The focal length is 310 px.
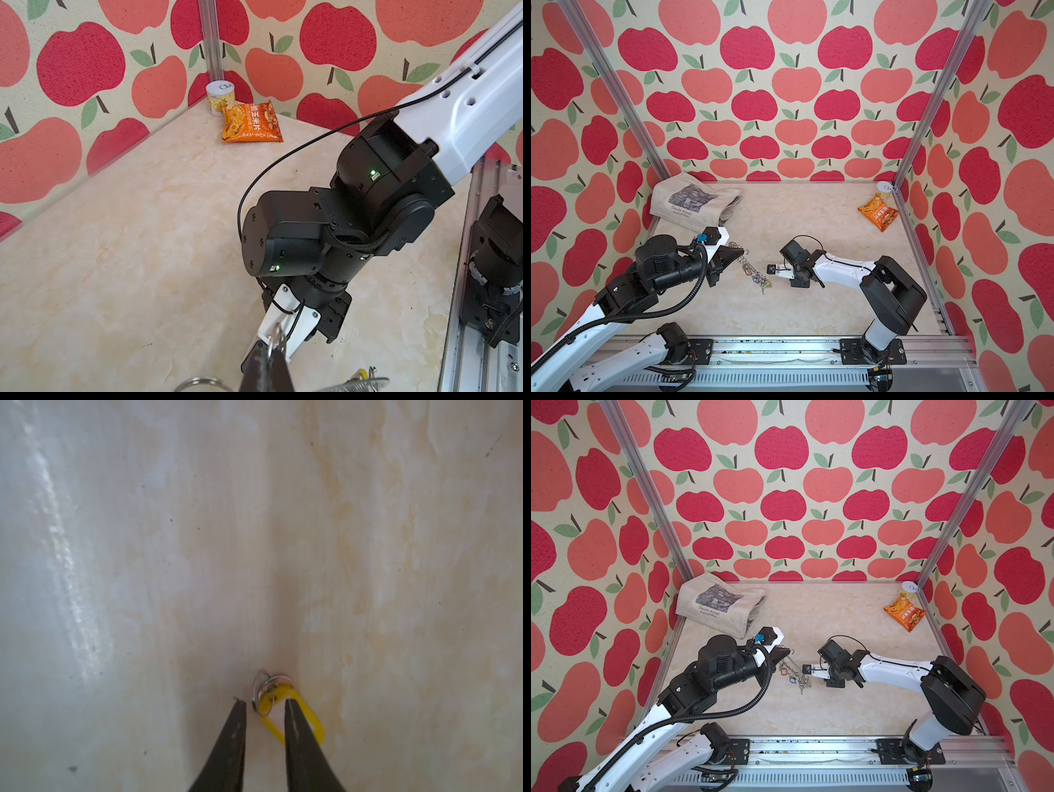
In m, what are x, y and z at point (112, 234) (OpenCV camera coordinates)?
(-0.270, 0.063, 0.564)

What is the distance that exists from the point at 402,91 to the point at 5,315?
0.835 metres

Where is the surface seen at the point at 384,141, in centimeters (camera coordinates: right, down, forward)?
(10.2, -4.2, 25.3)

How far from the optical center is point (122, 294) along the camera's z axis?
480mm

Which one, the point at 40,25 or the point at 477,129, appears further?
the point at 40,25

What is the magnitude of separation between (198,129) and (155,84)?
0.510 feet

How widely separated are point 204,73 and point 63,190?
0.496 meters

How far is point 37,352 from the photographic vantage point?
0.426 m

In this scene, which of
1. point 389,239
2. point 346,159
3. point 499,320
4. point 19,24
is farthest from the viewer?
point 19,24

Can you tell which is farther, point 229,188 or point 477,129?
point 229,188

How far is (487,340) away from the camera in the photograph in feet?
1.356

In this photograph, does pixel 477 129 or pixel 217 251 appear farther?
pixel 217 251

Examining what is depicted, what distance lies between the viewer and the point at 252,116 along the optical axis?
745 millimetres

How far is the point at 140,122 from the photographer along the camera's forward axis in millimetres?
788

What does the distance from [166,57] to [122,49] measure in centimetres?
12.8

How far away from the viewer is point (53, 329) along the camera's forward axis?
0.448 m

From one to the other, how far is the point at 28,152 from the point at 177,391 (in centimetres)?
50.1

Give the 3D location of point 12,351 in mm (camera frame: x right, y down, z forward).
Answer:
(-340, 197, 429)

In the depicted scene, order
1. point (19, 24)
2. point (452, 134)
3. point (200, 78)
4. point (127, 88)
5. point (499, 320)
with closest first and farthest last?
point (452, 134), point (499, 320), point (19, 24), point (127, 88), point (200, 78)

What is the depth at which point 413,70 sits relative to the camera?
655mm

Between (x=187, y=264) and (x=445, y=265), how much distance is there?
0.422 metres

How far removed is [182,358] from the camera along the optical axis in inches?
16.32

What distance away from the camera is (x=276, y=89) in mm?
880
